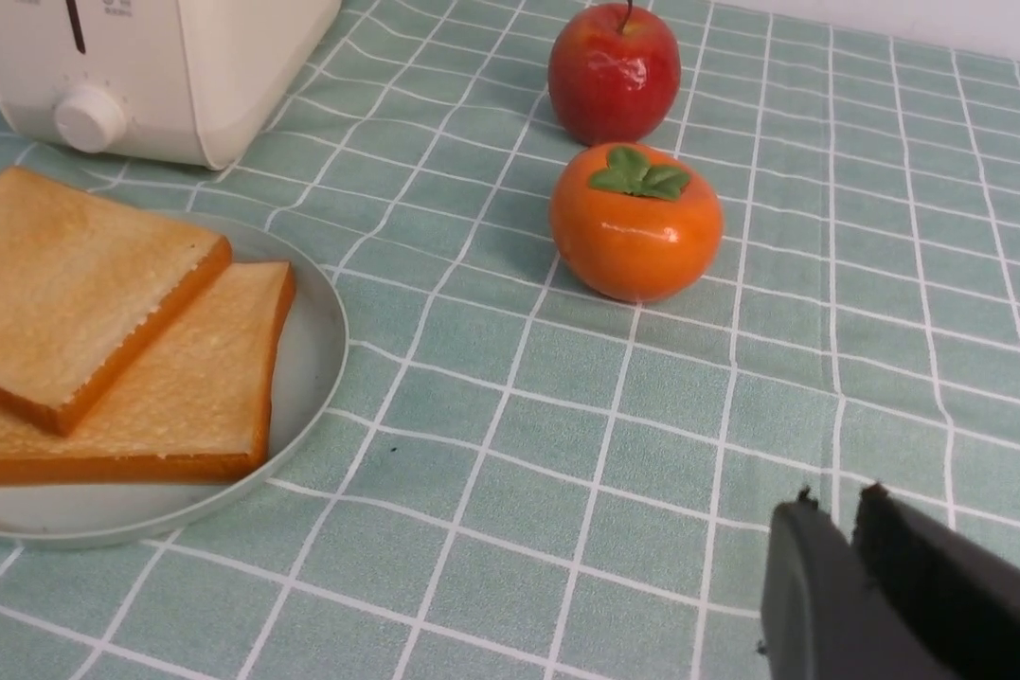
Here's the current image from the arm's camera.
Which of the red apple near (617,62) and the orange persimmon near (637,216) is at the greater distance from the camera?
(A) the orange persimmon
(B) the red apple
B
Would you mind estimating how wide the orange persimmon near (637,216) is?
(A) 3.3 inches
(B) 1.6 inches
(C) 0.8 inches
(D) 0.4 inches
A
Order the toasted bread near (31,292) and the cream-white bread machine near (149,79) by distance to the camera: which is closest?
(A) the toasted bread
(B) the cream-white bread machine
A
